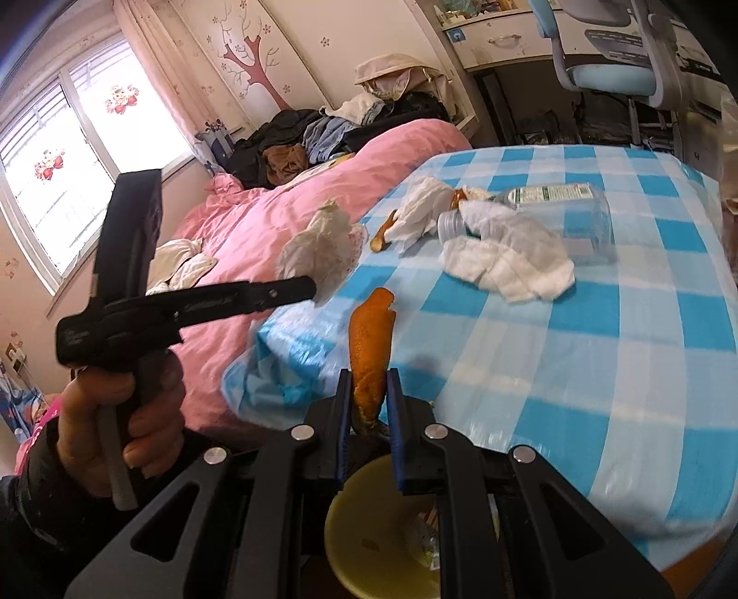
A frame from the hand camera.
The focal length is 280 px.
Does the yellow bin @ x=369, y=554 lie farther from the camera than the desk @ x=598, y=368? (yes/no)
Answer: Yes
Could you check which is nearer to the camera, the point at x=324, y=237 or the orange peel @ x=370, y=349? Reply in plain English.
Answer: The point at x=324, y=237 and the orange peel @ x=370, y=349 differ in depth, and the closer of them is the orange peel @ x=370, y=349.
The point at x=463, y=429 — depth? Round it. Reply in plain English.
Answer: As far as I can tell, the point at x=463, y=429 is 15 centimeters from the camera.
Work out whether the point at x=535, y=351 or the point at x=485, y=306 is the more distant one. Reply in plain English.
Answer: In this photo, of the point at x=535, y=351 and the point at x=485, y=306, the more distant one is the point at x=485, y=306.
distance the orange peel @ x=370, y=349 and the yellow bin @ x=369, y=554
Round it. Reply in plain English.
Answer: The distance from the orange peel @ x=370, y=349 to the yellow bin @ x=369, y=554 is 40 centimeters.
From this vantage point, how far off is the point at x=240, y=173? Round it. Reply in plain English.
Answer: The camera sees the point at x=240, y=173 at a depth of 114 centimeters.
